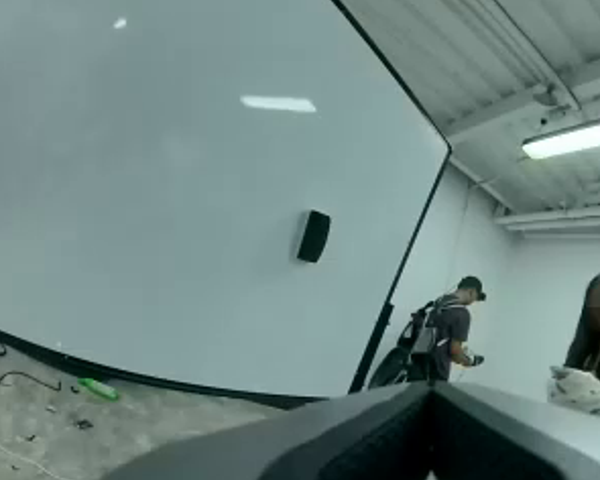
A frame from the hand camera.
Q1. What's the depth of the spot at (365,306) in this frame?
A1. Somewhere near 29.8 in.

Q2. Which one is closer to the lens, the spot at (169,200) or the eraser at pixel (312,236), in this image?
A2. The spot at (169,200) is closest.

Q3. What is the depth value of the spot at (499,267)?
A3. That's 105.6 in.

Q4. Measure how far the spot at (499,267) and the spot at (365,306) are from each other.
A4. About 105.2 in apart.

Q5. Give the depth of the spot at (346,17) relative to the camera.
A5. 22.7 in, roughly.

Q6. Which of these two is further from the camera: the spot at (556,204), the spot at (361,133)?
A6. the spot at (556,204)

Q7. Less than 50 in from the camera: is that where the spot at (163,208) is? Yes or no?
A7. Yes

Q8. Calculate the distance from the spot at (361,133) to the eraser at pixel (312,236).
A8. Straight line: 10.0 in.

